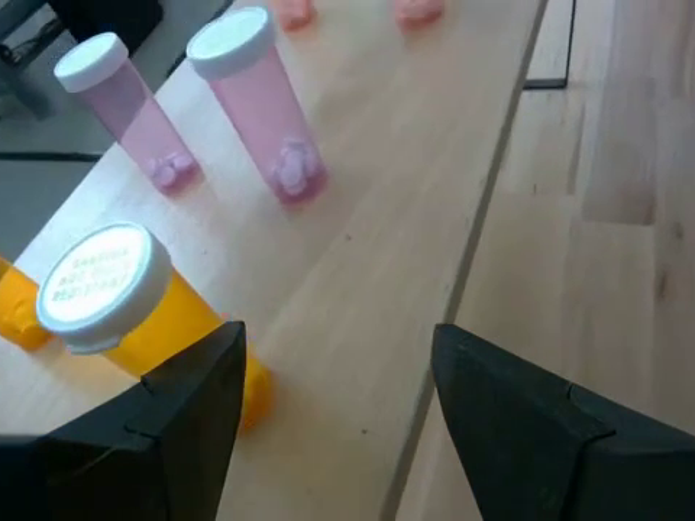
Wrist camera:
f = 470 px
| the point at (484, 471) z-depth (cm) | 9 |
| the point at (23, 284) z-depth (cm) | 16 |
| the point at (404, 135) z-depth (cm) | 18 |
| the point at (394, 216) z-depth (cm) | 15 |
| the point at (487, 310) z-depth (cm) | 29 |
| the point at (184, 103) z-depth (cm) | 24 |
